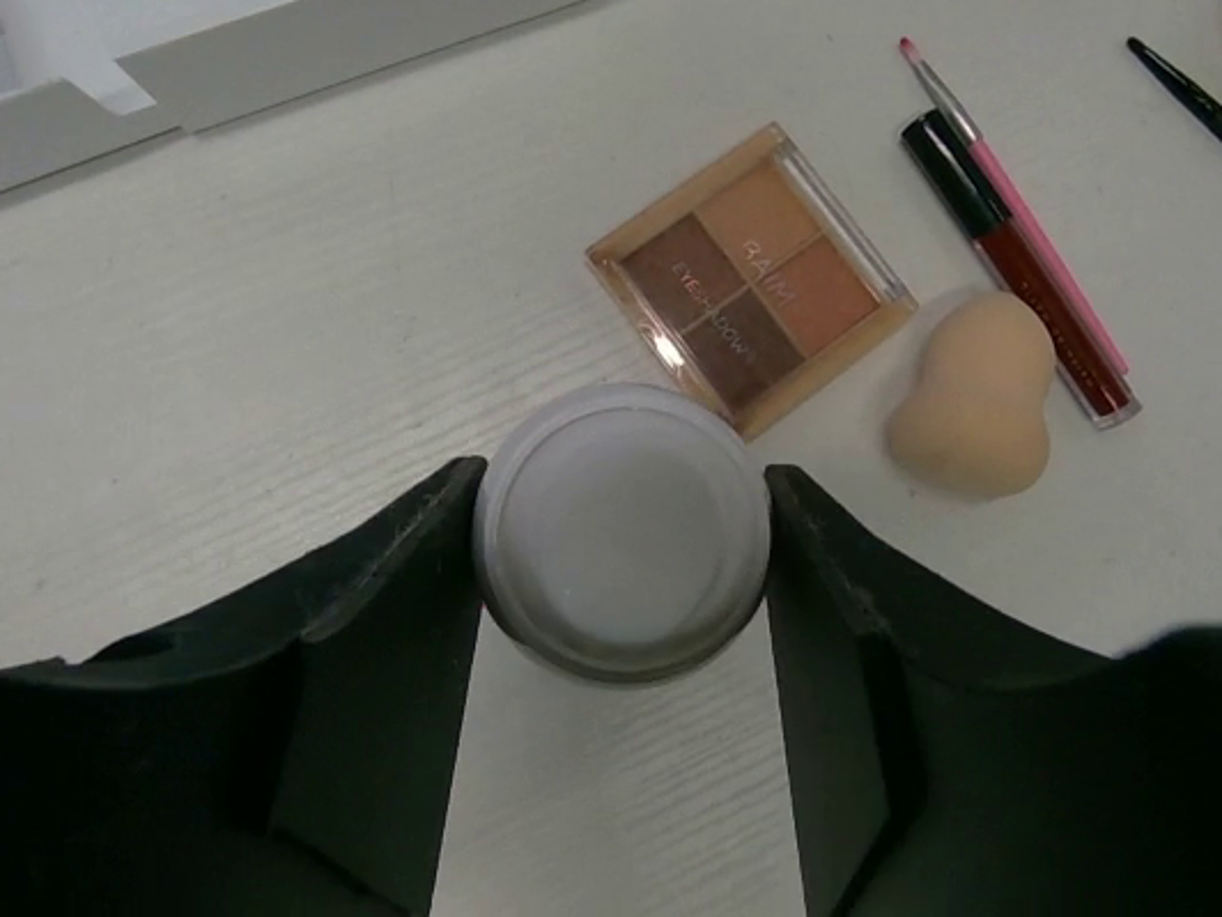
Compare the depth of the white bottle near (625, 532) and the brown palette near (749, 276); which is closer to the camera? white bottle
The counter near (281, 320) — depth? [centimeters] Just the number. 23.9
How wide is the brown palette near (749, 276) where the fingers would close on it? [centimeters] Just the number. 6.9
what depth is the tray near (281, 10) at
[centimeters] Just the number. 21.2
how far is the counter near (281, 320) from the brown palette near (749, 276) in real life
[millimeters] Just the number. 127
